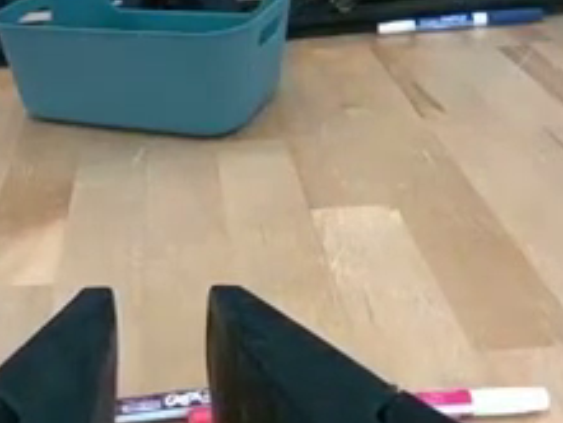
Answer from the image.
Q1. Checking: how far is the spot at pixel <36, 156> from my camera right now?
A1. 56.2 cm

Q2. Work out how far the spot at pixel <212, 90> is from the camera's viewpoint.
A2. 55.9 cm

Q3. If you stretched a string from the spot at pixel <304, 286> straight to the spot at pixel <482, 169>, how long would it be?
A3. 16.6 cm

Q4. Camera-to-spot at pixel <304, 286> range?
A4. 42.4 cm

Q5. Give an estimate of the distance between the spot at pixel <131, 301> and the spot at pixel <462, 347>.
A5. 15.3 cm

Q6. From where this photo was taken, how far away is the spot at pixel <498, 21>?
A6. 78.9 cm

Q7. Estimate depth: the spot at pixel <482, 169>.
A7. 53.4 cm

